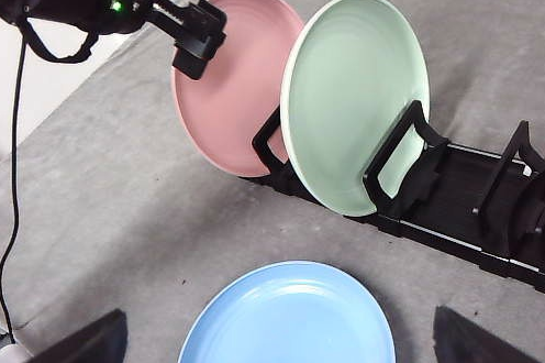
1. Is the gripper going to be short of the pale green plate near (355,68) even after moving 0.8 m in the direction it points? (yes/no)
No.
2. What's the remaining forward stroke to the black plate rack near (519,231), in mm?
285 mm.
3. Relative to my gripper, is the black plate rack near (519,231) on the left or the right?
Right.
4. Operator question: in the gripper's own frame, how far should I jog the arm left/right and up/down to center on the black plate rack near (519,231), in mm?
Right by 204 mm and down by 103 mm.
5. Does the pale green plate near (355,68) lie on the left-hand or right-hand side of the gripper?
Right.
